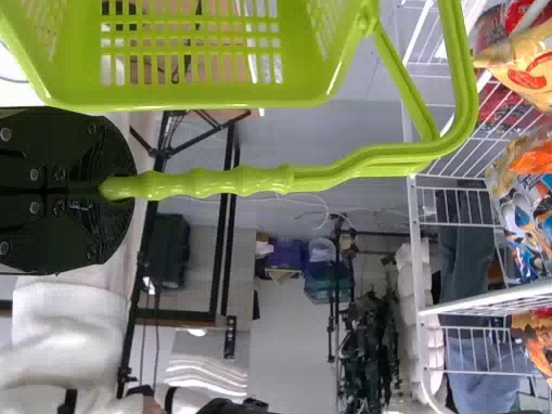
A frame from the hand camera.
Range to the spot at pixel [75, 390], in meters? A rough figure will do. Number only. -> 1.09
In terms of depth, which comes first from the camera: the spot at pixel [495, 81] or the spot at pixel [24, 287]? -> spot at pixel [495, 81]
Check whether the distance from the camera to the spot at pixel [167, 241] exceeds 2.3 metres. -> Yes
ok so the spot at pixel [167, 233] and the spot at pixel [508, 119], which one is further away from the camera in this shot -> spot at pixel [167, 233]
How far into the scene is the spot at pixel [500, 171], counting from the camera, in meters? A rough figure will do. Number only. -> 0.74
